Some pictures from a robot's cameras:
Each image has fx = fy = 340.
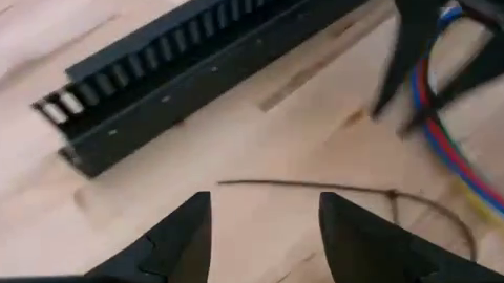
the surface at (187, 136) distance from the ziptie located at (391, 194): 16.2 centimeters
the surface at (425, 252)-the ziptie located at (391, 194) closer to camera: the surface at (425, 252)
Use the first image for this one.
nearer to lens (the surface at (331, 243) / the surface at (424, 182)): the surface at (331, 243)
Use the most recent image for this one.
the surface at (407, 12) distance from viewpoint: 20.1 centimeters
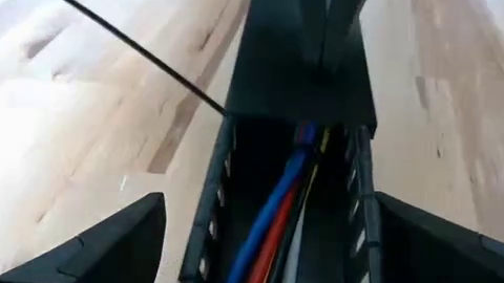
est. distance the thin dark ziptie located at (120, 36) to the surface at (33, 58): 6.3 centimeters
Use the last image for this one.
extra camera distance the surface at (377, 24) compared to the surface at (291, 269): 14.0 centimeters
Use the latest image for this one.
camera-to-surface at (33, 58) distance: 23.5 centimeters
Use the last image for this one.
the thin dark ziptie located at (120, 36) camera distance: 25.0 centimeters
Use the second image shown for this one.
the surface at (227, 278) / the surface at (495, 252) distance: 6.8 centimeters
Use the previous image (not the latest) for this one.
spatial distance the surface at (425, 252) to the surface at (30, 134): 28.9 centimeters
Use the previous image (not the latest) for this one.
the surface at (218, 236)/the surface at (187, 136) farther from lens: the surface at (187, 136)
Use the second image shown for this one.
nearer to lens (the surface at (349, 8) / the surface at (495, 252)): the surface at (495, 252)
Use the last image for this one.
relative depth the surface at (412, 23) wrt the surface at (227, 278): 14.3 centimeters
